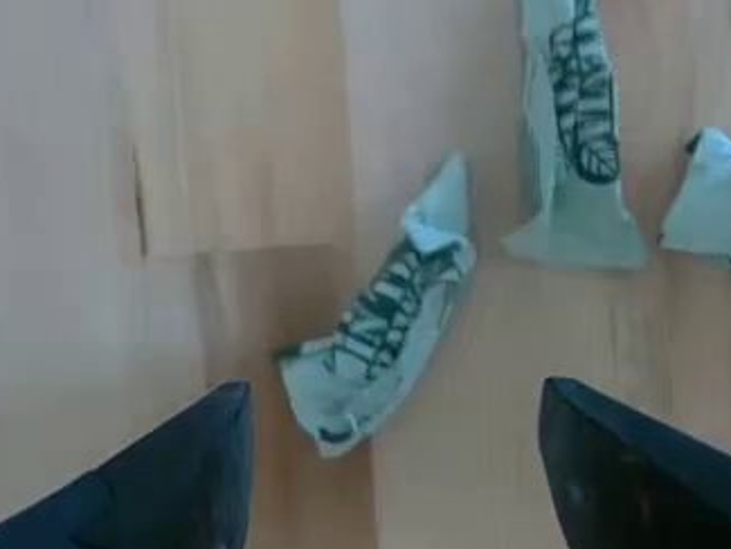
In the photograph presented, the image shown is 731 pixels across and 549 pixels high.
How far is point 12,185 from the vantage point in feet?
0.432

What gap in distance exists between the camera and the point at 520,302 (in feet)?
0.428

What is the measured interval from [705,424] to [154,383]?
0.098m

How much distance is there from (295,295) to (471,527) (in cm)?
5.1

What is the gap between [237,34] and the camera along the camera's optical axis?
0.133 m

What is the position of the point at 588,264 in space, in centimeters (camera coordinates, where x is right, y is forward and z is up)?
(3.9, 13.0, 0.2)

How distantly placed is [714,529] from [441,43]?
0.094m

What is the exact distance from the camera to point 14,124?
132mm

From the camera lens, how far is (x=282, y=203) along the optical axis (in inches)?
5.17

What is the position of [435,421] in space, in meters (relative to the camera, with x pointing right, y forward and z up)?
(0.012, 0.129, -0.026)

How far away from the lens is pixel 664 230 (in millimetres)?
123

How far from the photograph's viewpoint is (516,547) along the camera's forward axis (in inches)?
5.05

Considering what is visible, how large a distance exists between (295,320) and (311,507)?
33 millimetres

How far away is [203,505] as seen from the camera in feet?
0.257

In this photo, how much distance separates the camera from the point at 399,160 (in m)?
0.132

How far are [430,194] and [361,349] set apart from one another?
0.029m

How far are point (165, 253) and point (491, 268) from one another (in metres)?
0.059

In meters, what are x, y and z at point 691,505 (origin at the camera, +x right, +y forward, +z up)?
(0.031, 0.071, -0.022)
